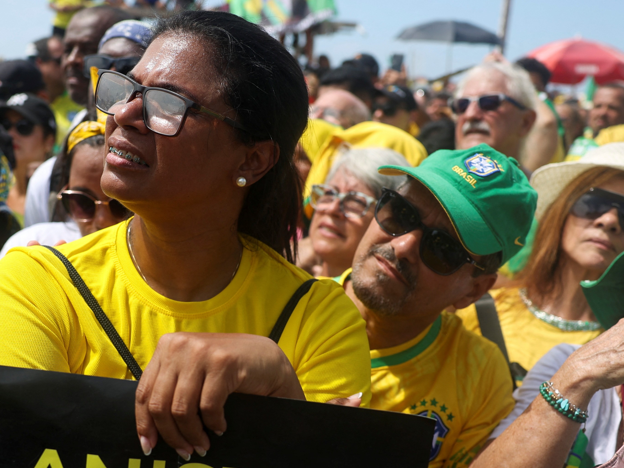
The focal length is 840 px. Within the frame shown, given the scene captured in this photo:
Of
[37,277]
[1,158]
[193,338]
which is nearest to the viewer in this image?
[193,338]

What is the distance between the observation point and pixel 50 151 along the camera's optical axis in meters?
6.79

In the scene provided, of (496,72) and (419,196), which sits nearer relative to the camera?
(419,196)

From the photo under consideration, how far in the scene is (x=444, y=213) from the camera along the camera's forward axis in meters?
2.67

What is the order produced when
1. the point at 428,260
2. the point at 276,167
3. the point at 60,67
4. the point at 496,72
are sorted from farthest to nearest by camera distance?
the point at 60,67, the point at 496,72, the point at 428,260, the point at 276,167

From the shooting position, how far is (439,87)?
2030cm

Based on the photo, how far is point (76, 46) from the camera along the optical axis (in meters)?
5.56

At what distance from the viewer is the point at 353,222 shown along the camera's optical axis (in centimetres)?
358

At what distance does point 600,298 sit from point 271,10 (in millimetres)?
12561

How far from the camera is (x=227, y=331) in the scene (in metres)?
1.70

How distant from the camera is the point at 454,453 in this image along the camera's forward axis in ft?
8.31

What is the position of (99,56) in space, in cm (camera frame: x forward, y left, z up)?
(393, 100, 83)

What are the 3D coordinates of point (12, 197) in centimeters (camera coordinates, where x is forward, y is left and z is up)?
(609, 223, 27)

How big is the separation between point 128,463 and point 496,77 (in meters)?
4.44

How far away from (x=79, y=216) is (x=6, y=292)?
1696 mm

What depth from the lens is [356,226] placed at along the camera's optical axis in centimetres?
358

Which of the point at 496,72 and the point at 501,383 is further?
the point at 496,72

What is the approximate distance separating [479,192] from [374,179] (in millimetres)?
938

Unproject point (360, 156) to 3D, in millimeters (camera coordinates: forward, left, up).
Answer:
(3699, -201, 330)

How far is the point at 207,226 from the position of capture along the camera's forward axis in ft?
5.81

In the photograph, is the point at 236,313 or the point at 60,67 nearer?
the point at 236,313

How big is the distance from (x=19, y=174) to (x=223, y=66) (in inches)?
205

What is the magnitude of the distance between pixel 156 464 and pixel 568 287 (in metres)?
2.65
